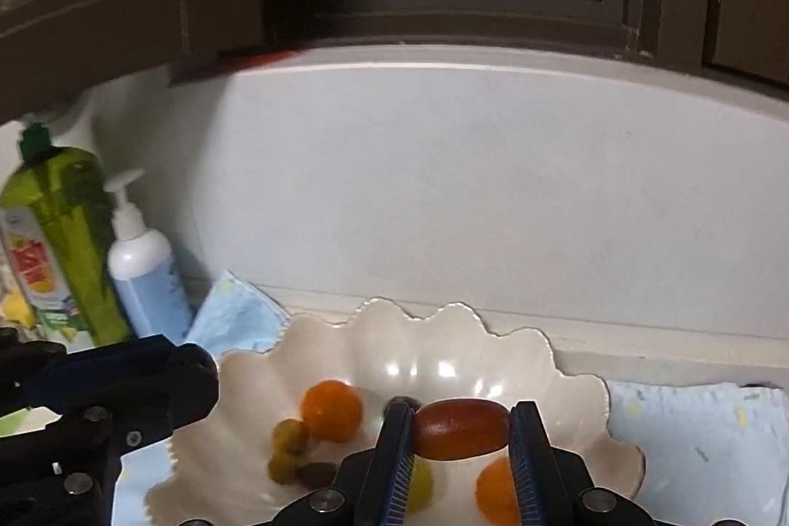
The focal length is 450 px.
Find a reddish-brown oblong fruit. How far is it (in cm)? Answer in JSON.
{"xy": [459, 428], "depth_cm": 11.7}
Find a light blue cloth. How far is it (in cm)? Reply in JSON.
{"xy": [705, 448], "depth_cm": 29.9}
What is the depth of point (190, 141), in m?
0.30
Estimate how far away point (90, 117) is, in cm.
29.4
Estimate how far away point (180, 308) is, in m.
0.35
